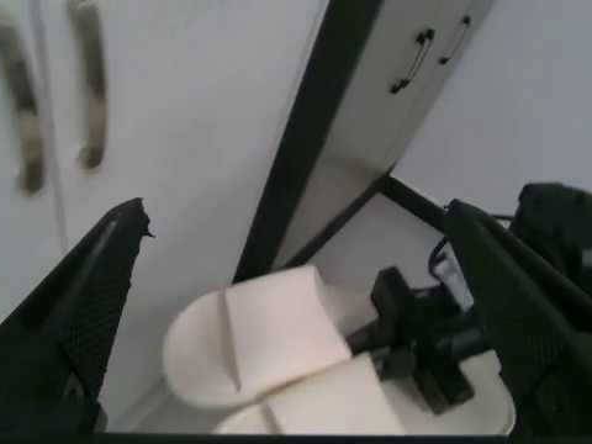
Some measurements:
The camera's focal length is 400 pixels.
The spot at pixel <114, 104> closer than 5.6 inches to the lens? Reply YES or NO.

NO

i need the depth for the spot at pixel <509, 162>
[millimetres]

1153 millimetres

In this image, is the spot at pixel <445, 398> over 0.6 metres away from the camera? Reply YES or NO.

NO

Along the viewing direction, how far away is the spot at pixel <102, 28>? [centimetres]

19.5 centimetres

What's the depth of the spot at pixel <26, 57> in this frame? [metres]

0.166 metres

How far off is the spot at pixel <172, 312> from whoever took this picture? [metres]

0.405 metres

